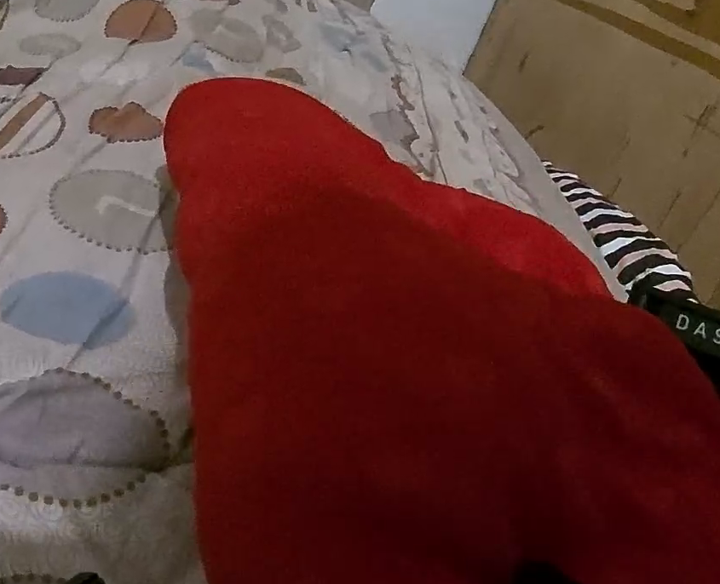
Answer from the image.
The distance from the surface at (x=524, y=9) to the surface at (x=13, y=18) is 48.3 inches.
Measured in 3D, the distance from the surface at (x=676, y=98) to the surface at (x=227, y=26) is 30.6 inches.
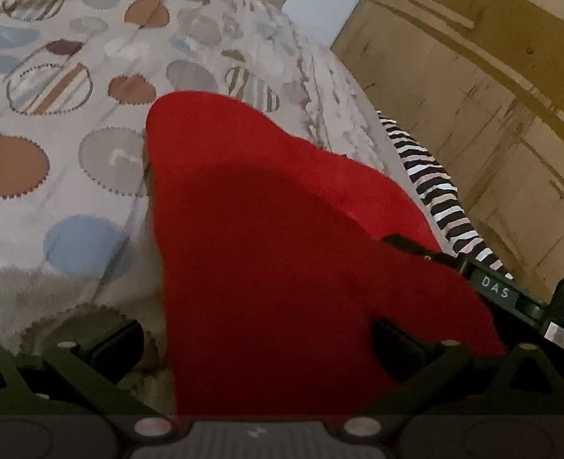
The distance from the surface at (x=307, y=68) to the surface at (x=14, y=344) is 21.0 inches.
Measured in 3D, the distance from the surface at (x=196, y=72) to the surface at (x=229, y=8) is 9.1 inches.
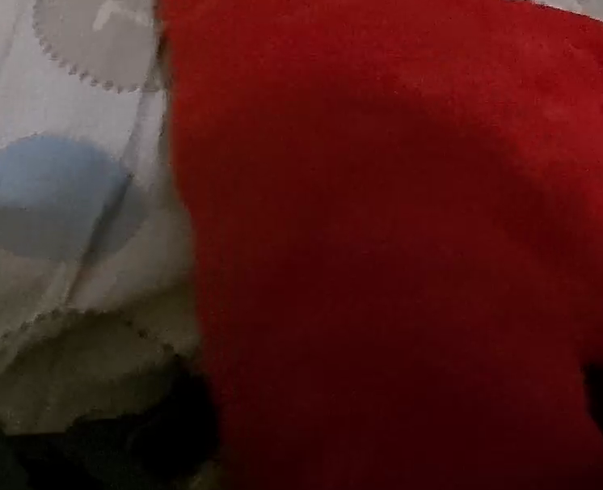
The distance from the surface at (x=136, y=68) to the surface at (x=231, y=439) is 5.1 inches.
Measured in 3D, the distance from the surface at (x=168, y=306) to the surface at (x=124, y=231) is 1.0 inches.
